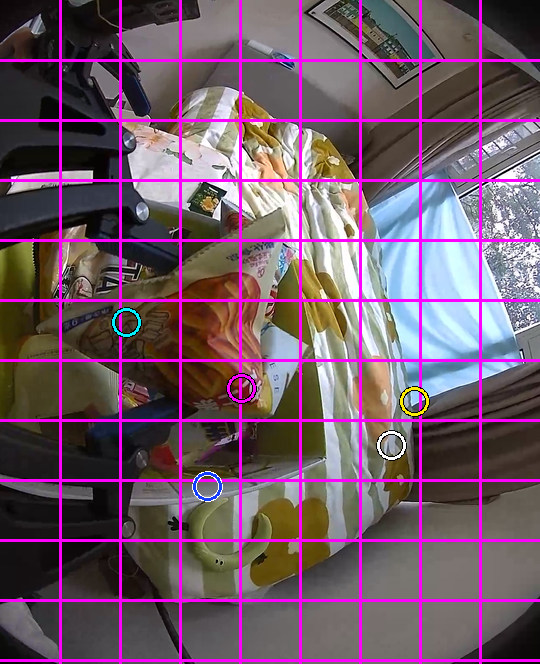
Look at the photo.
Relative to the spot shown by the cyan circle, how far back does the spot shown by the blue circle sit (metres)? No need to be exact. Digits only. 0.07
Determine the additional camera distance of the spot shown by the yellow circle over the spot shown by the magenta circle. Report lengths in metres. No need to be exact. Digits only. 1.06
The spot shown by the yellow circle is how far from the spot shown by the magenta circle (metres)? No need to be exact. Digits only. 1.41
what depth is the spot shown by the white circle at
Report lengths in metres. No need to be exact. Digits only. 0.78
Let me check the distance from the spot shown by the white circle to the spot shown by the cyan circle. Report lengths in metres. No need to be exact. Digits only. 0.98
